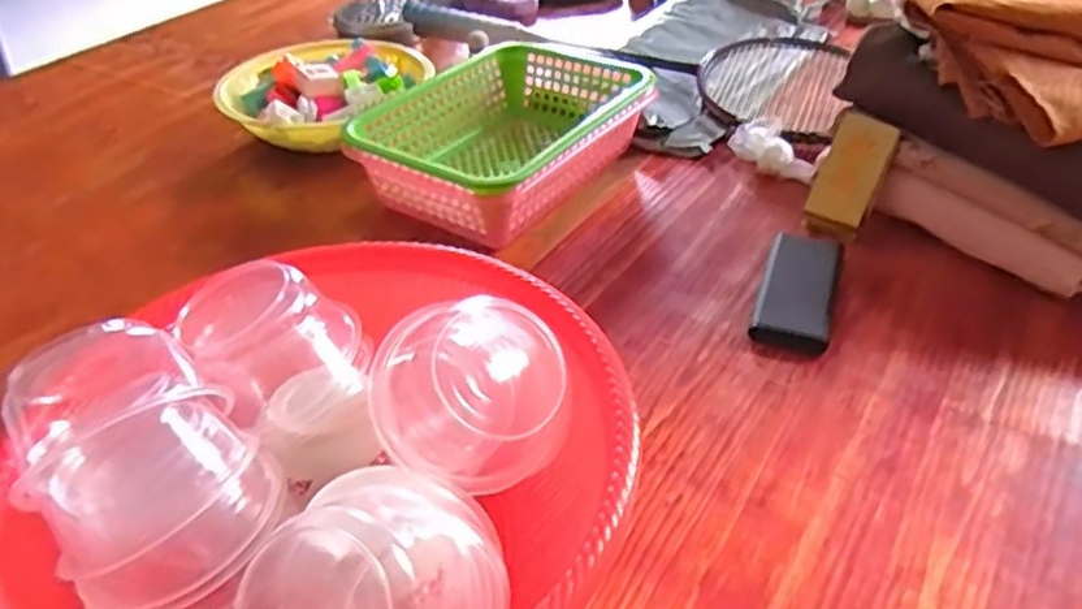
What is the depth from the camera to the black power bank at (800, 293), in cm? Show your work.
Edge pixels: (812, 238), (786, 349)
Real size across the line of sight ≈ 10.0 cm
Size in pixels = √((812 − 786)² + (349 − 238)²) = 114 px
Focal length ≈ 800 px
Distance from the camera = focal length × real size ÷ size in pixels = 800 × 10.0 ÷ 114 = 70.2 cm
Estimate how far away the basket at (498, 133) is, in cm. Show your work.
Edge pixels: (392, 209), (589, 52)
Real size across the line of sight ≈ 27.5 cm
Size in pixels = √((589 − 392)² + (209 − 52)²) = 252 px
Distance from the camera = focal length × real size ÷ size in pixels = 800 × 27.5 ÷ 252 = 87.3 cm
